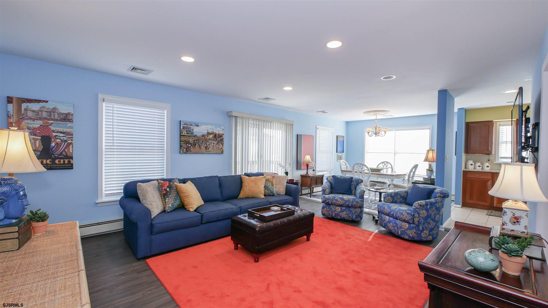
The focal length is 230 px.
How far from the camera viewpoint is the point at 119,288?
7.62ft

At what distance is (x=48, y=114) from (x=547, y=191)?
218 inches

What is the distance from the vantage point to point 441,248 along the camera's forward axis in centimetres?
167

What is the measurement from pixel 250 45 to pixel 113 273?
2943 millimetres

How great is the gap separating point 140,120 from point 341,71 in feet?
11.2

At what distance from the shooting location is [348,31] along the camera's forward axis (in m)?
2.24

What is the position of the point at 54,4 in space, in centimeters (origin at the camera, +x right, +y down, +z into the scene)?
(-177, -121, 189)

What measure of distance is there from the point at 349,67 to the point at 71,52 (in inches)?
138

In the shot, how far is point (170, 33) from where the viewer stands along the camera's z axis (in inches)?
92.4

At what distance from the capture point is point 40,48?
9.02 ft

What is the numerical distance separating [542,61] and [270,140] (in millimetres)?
4759

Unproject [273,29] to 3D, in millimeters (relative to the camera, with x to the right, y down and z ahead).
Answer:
(-6, -1181, 2213)

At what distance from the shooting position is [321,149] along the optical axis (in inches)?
316

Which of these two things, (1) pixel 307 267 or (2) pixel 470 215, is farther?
(2) pixel 470 215

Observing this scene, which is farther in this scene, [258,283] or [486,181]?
[486,181]

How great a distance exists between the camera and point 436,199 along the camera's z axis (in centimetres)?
359

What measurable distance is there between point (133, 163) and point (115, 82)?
1.34 m

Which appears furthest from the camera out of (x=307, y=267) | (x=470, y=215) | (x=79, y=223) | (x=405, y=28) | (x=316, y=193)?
(x=316, y=193)

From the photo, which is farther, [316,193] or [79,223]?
[316,193]

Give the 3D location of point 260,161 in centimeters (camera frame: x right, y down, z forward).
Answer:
(-35, 18, 592)

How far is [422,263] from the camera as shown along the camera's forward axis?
1.42 m

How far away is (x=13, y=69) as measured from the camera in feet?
9.80

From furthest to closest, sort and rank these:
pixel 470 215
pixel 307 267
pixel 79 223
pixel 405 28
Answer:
pixel 470 215 > pixel 79 223 > pixel 307 267 > pixel 405 28
